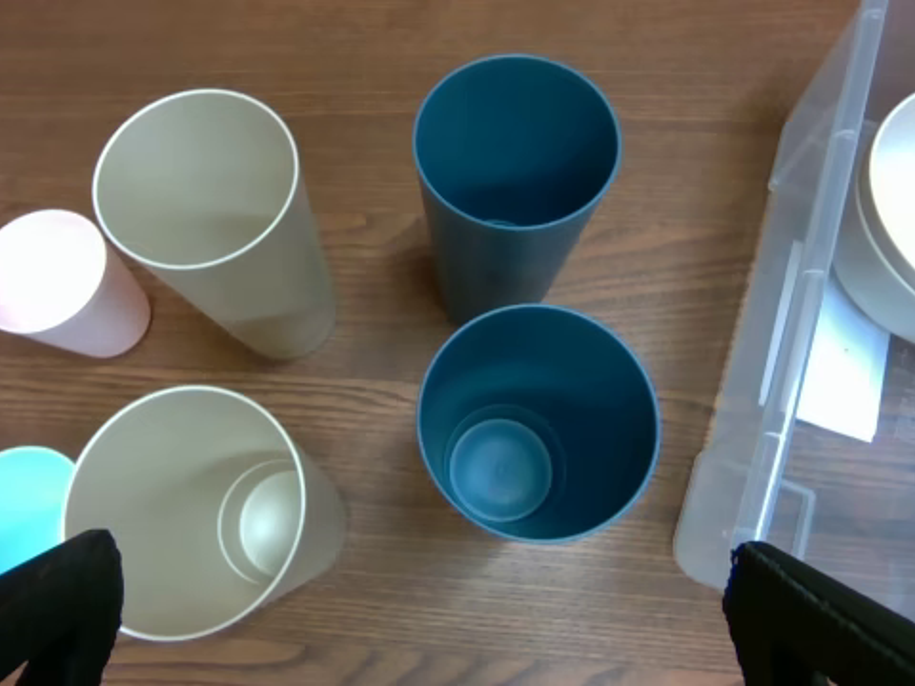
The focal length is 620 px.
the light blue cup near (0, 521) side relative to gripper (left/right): left
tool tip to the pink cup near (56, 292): 35.5cm
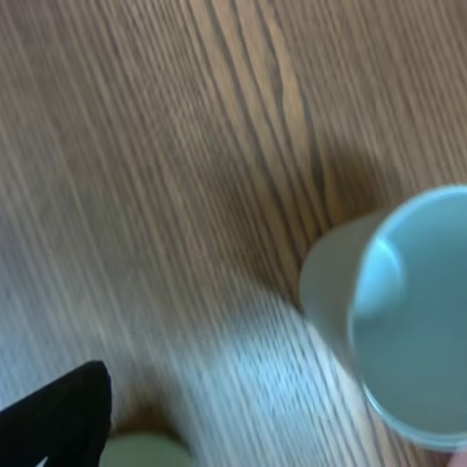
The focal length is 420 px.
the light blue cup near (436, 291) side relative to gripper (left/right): right
